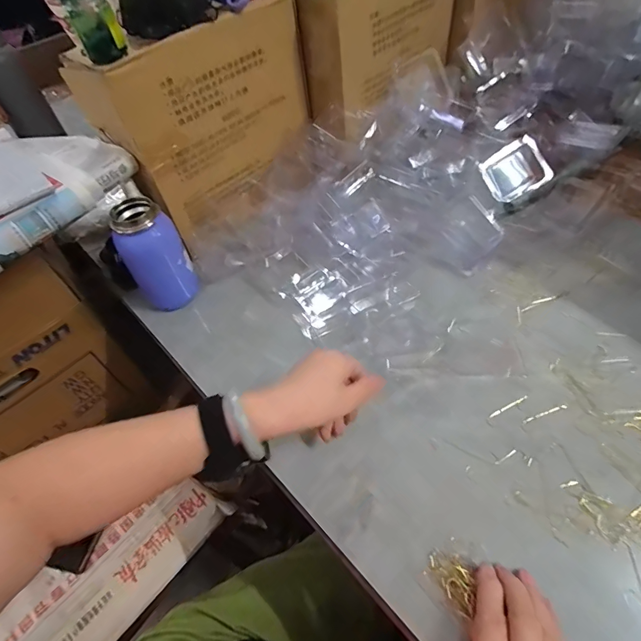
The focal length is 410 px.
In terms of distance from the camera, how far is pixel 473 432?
418mm

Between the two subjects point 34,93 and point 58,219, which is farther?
point 34,93

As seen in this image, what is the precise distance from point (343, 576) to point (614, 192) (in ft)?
2.118

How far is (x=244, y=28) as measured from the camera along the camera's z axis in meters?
0.518

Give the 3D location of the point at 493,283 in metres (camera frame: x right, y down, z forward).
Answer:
(0.226, -0.048, 0.537)

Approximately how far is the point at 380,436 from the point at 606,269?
0.377 metres

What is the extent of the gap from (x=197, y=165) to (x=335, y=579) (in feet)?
1.821

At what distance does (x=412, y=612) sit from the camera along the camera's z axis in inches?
13.05

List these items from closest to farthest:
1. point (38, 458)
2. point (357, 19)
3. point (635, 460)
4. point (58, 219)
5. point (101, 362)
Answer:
point (38, 458) < point (635, 460) < point (58, 219) < point (357, 19) < point (101, 362)

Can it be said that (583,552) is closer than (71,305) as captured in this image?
Yes

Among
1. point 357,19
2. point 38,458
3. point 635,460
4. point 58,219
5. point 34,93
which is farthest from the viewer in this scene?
point 34,93

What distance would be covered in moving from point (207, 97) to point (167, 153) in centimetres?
8.9

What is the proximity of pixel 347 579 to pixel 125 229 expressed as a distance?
0.479 meters

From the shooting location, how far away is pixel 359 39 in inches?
22.61

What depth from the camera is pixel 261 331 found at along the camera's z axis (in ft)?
1.753

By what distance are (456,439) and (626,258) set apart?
35.6cm

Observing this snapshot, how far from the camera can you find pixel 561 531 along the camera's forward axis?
0.352 meters

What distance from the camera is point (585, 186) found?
2.007ft

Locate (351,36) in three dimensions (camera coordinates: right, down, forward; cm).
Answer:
(4.2, -38.8, 56.0)

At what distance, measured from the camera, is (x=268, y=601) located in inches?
18.78

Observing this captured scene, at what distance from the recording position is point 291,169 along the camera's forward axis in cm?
66.6

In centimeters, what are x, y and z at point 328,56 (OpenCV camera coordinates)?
(1.2, -36.9, 57.4)

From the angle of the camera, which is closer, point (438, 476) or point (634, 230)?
point (438, 476)
